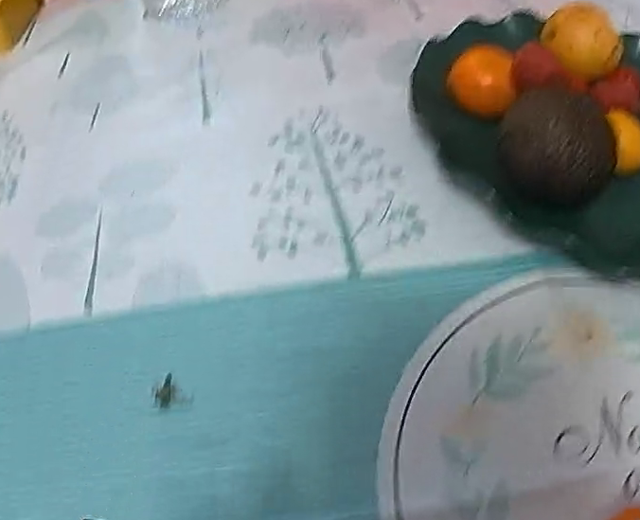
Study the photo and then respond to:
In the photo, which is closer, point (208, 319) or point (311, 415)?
point (311, 415)

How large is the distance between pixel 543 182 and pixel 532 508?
0.483 ft

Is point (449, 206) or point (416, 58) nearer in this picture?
point (449, 206)

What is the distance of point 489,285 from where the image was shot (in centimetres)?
26.1

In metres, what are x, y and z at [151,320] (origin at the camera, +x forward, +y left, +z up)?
(0.259, 0.077, -0.026)

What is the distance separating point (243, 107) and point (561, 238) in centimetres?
20.9

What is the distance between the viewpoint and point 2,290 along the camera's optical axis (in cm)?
27.8

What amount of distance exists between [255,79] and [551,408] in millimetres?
278

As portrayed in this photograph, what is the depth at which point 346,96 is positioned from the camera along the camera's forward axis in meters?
0.36

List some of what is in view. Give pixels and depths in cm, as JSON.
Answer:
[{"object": "brown round fruit", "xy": [557, 148], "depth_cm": 25.1}, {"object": "white floral plate", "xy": [519, 422], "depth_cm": 21.7}]

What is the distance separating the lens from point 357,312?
256 millimetres

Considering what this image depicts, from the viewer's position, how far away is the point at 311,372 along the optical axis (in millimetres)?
238

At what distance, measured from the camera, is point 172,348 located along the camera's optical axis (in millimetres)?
249

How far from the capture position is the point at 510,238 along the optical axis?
27.9 centimetres

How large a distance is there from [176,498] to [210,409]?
0.04 meters

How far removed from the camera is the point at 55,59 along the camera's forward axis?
0.43m

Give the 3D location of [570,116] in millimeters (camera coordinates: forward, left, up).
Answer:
(254, -116, 72)

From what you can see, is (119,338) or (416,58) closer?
(119,338)
